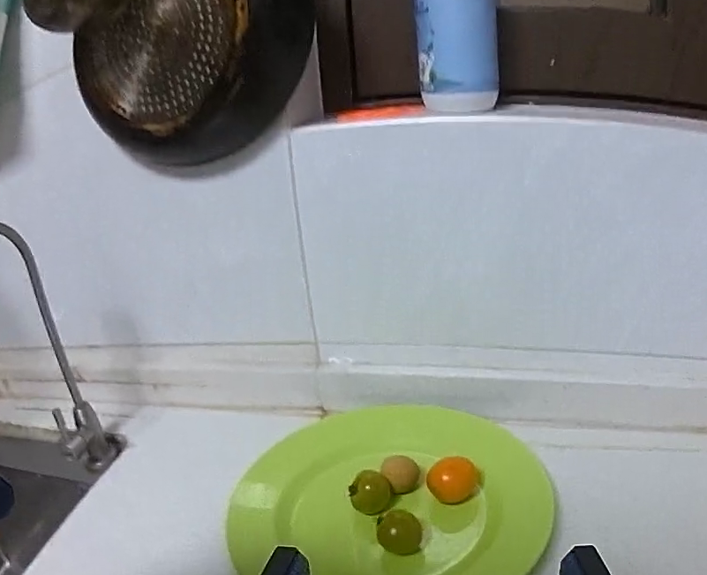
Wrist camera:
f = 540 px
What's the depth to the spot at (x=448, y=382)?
17.2in.
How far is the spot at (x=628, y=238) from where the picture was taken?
14.4in.
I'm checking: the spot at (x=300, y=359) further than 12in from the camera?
Yes.
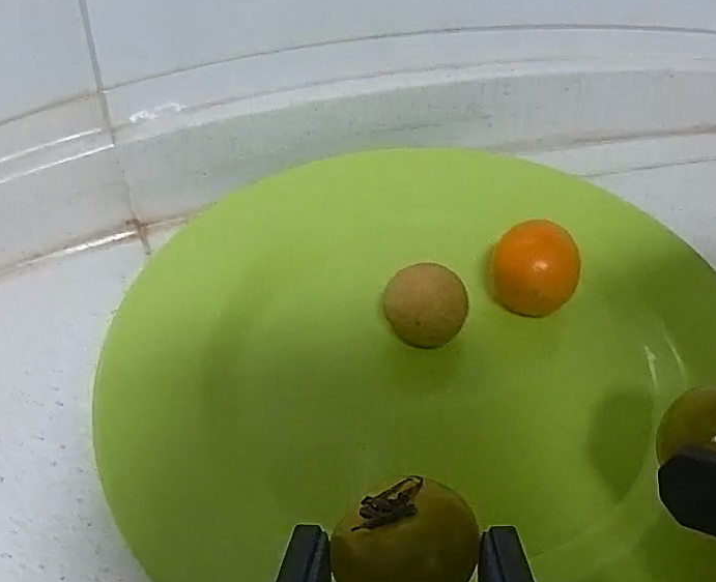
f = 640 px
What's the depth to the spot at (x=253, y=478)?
6.7in.
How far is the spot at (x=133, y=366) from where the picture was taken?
7.3in.
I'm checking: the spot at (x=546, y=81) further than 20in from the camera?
No.
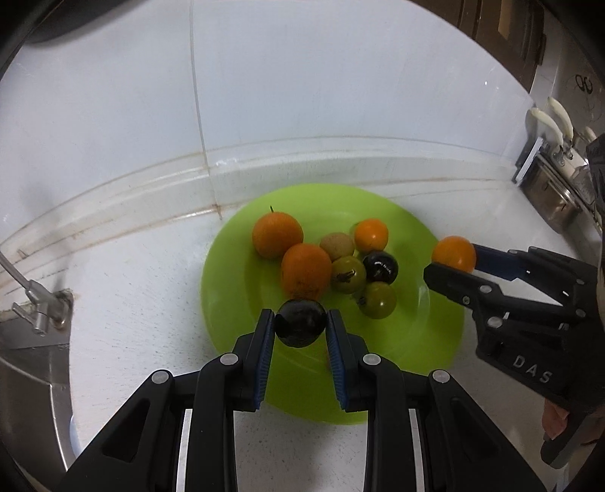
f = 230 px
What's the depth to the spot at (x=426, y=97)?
8.1in.
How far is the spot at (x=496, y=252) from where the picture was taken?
4.6in.
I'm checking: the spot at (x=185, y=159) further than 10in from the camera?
No.
